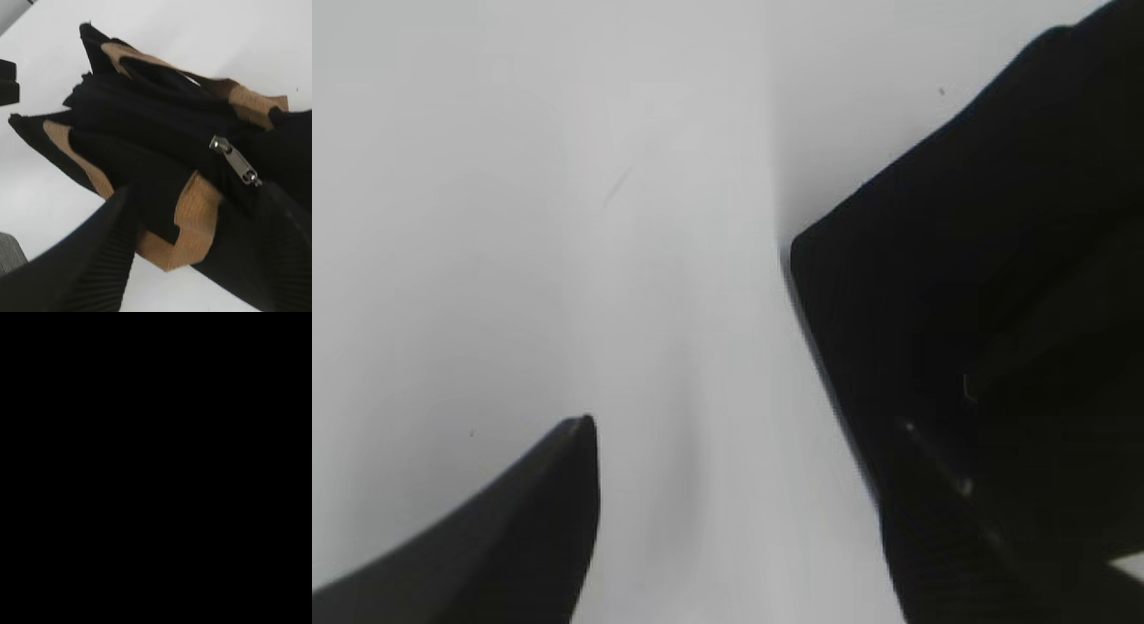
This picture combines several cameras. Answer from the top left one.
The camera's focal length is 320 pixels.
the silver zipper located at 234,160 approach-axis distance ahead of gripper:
7 cm
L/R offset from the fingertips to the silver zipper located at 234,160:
right 2 cm
